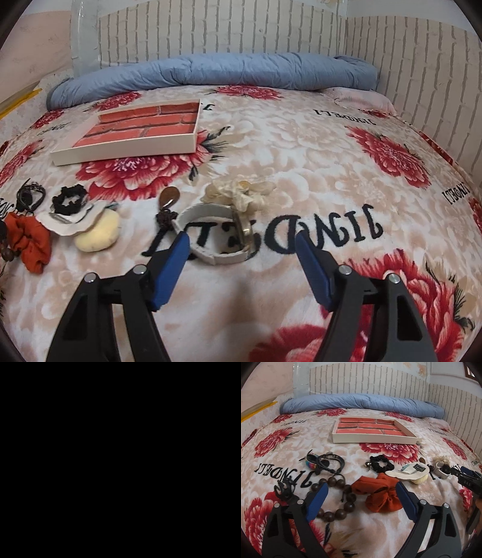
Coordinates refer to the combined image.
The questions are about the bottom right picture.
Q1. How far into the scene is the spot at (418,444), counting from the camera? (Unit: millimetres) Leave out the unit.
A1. 362

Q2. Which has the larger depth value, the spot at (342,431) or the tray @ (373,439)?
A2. spot at (342,431)

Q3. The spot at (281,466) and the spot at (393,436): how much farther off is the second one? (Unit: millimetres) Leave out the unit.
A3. 110

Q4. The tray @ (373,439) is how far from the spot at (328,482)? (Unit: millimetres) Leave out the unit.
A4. 205

